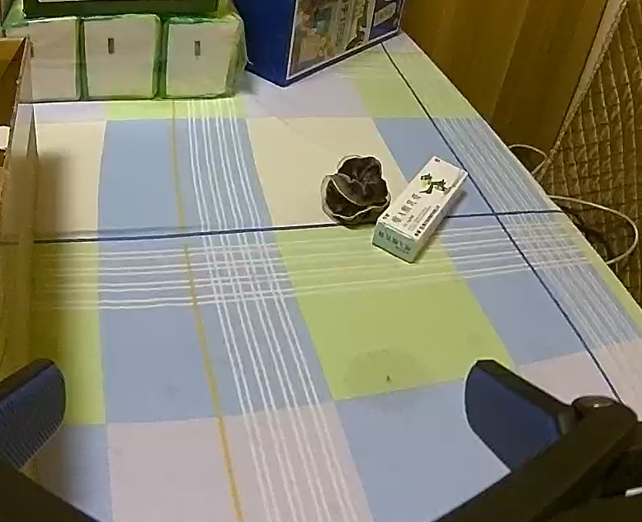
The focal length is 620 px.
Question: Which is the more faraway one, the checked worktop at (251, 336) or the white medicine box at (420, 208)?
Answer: the white medicine box

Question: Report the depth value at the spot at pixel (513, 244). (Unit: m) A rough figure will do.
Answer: 0.56m

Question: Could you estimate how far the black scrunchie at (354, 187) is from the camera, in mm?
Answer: 525mm

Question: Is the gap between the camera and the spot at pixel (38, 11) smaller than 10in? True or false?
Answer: false

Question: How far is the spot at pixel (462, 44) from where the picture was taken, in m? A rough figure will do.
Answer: 0.99m

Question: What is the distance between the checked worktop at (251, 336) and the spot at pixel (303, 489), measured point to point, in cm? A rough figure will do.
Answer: 12cm

